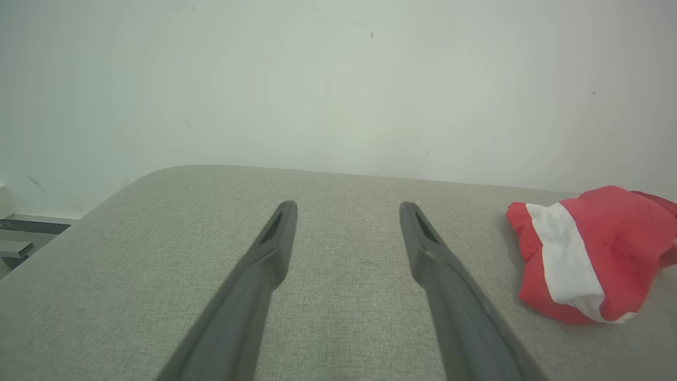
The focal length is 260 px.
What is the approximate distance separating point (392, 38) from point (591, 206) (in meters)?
0.474

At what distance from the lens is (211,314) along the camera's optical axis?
0.063m

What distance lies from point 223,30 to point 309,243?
0.507 metres

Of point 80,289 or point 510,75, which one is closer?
point 80,289

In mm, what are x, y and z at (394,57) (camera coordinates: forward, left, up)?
(556, -125, 316)

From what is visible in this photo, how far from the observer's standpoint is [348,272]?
26.1 centimetres

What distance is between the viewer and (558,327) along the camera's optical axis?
22.8 centimetres

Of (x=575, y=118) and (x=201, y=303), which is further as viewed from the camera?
(x=575, y=118)

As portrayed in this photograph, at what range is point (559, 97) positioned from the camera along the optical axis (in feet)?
1.987

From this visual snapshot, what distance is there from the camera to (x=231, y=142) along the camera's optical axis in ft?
2.062

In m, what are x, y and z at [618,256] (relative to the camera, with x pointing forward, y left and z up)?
(0.218, -0.254, -0.050)

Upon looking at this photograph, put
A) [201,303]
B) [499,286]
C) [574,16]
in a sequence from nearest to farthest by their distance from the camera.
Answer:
1. [201,303]
2. [499,286]
3. [574,16]

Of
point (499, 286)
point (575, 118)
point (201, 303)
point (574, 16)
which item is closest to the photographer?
point (201, 303)

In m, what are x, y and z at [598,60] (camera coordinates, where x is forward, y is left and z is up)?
(0.569, -0.621, 0.335)

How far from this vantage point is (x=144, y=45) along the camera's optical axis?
52.8cm

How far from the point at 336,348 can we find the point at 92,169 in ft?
2.654

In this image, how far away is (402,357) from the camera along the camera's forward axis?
197mm

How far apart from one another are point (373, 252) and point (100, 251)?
29.5 cm

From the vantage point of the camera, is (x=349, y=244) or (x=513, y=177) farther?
(x=513, y=177)

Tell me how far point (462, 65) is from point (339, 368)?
25.15 inches

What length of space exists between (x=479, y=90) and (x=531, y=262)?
1.591ft

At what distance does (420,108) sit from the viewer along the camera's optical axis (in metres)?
0.607

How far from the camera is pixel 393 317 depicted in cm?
22.3
